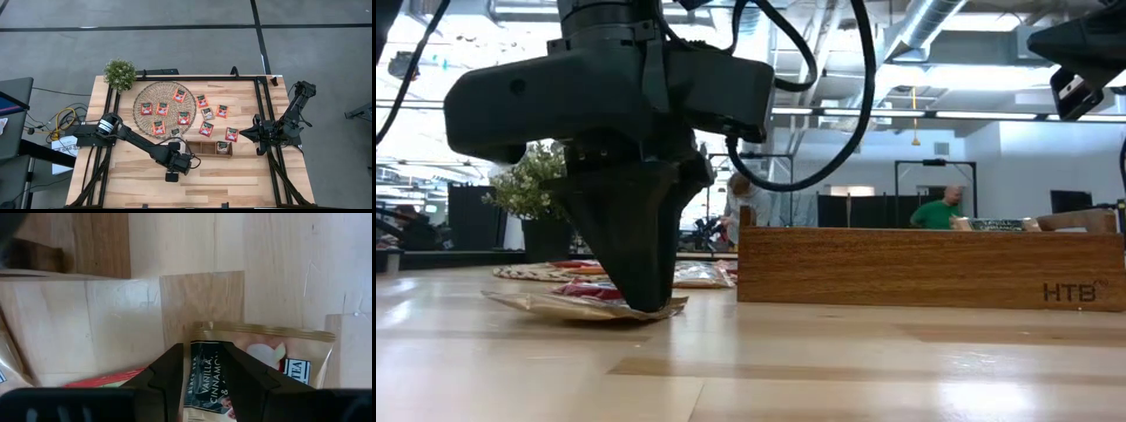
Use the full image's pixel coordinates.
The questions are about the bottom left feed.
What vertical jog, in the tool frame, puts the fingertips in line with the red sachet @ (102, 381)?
down: 1.0 cm
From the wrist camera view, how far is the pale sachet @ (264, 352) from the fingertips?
about 3.3 cm
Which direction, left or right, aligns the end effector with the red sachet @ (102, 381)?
left
